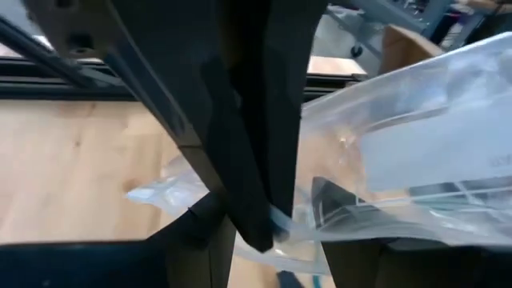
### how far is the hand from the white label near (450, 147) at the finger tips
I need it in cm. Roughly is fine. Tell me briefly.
Distance from the claw tips to the white label near (450, 147) is estimated at 6cm.

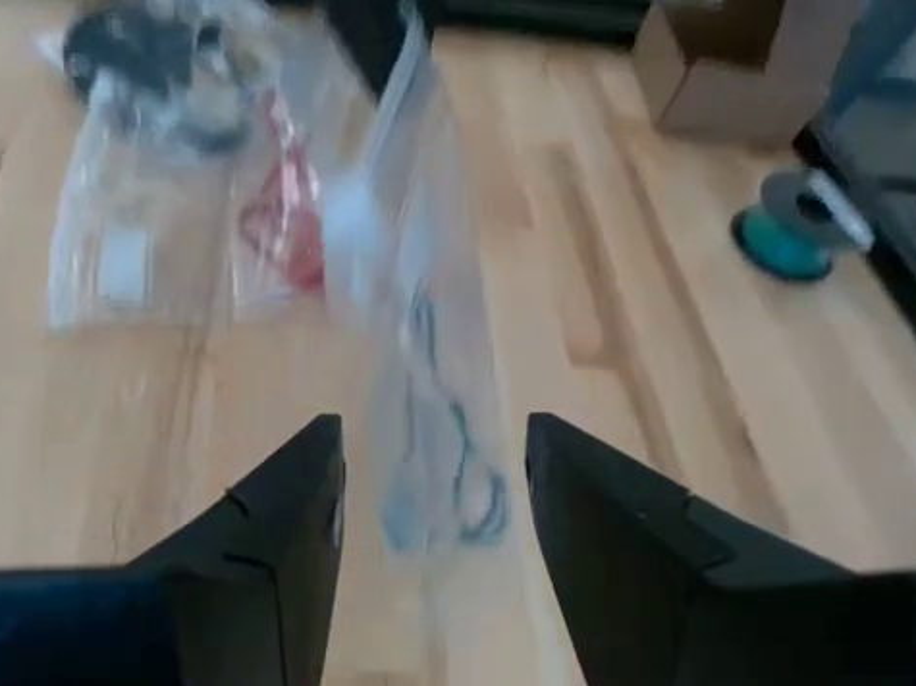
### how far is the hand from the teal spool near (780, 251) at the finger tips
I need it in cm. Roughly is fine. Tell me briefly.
Distance from the claw tips to the teal spool near (780, 251) is estimated at 36cm.

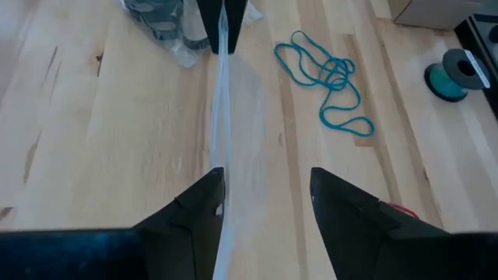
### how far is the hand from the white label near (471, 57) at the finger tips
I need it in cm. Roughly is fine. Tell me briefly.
Distance from the claw tips to the white label near (471, 57) is estimated at 41cm.

